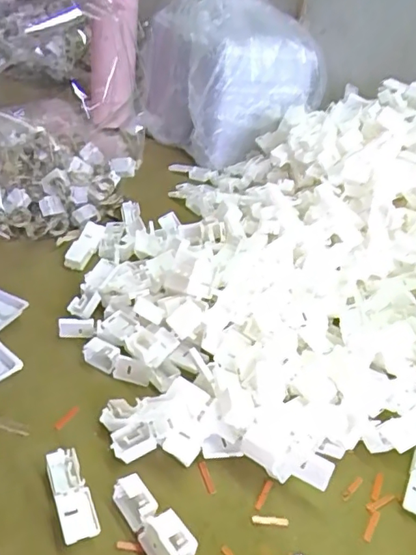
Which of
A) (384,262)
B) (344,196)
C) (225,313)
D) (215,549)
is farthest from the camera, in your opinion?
(344,196)

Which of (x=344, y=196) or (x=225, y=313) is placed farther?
(x=344, y=196)

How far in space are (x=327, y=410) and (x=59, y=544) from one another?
18.0 cm

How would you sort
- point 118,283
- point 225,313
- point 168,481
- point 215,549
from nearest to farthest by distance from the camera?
point 215,549
point 168,481
point 225,313
point 118,283

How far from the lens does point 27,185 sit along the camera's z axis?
1.732 feet

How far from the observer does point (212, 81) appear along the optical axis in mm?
611

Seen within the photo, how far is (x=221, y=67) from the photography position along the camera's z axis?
0.609m

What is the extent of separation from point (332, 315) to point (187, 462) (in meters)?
0.176

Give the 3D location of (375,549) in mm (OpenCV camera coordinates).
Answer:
(97, 158, 313)

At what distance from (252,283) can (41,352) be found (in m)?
0.173

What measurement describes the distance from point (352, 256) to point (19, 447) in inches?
12.72

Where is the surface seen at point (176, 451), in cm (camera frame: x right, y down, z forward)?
(-2.0, 10.7, 32.7)

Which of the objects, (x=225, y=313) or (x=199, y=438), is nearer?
(x=199, y=438)

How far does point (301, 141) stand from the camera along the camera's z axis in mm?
564

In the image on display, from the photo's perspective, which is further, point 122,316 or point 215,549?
point 122,316

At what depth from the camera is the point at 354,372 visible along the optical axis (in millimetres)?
394

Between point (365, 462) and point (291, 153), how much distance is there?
340 millimetres

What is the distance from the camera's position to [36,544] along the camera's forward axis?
0.934 feet

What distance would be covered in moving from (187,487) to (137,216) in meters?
0.306

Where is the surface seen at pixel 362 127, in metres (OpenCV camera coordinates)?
(0.171, -0.166, 0.580)

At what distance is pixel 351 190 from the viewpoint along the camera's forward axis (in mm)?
542

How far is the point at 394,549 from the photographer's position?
314 mm

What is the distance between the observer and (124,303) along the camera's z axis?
43.1 cm
